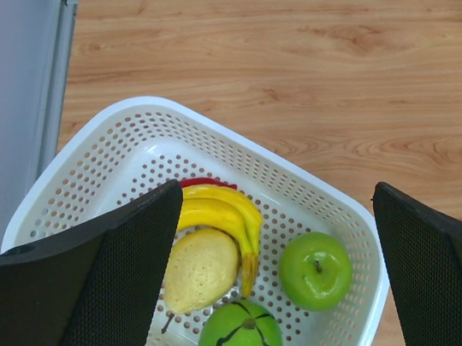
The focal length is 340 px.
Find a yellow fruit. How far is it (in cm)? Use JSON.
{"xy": [202, 265], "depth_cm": 32.9}
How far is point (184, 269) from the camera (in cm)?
32.8
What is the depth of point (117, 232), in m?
0.091
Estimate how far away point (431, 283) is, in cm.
9.3
